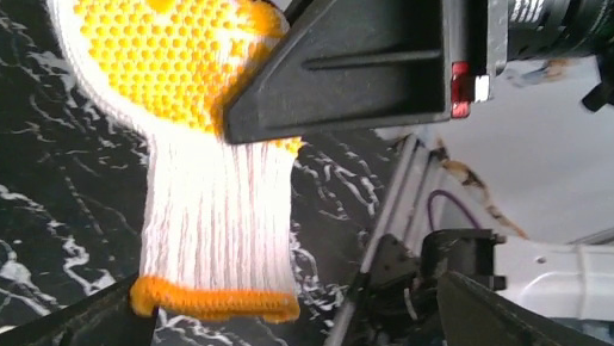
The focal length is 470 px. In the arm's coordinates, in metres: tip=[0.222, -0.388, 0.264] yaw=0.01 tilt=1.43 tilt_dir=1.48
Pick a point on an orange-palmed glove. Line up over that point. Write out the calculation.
Orange-palmed glove: pixel (161, 45)
Going straight down, the gripper lands at: (290, 286)
Offset right in the picture: about -0.058 m
Offset up in the picture: about 0.063 m
Picture right, in the arm's axes = (cos(yaw), sin(yaw)) = (cos(0.01), sin(0.01)) = (1.000, 0.010)
Picture up, in the arm's axes = (-sin(yaw), cos(yaw)) = (-0.010, 1.000)
Move = offset right * picture right + offset up * picture up = -0.058 * (1.000, 0.010) + 0.063 * (-0.010, 1.000) = (-0.059, 0.062) m
Target = tip + move = (0.222, -0.388) + (-0.059, 0.062) = (0.163, -0.326) m
Length of the move = sqrt((-0.059)^2 + 0.062^2) = 0.086 m
Lined up already (within 0.02 m)? 0.086 >= 0.02, so no
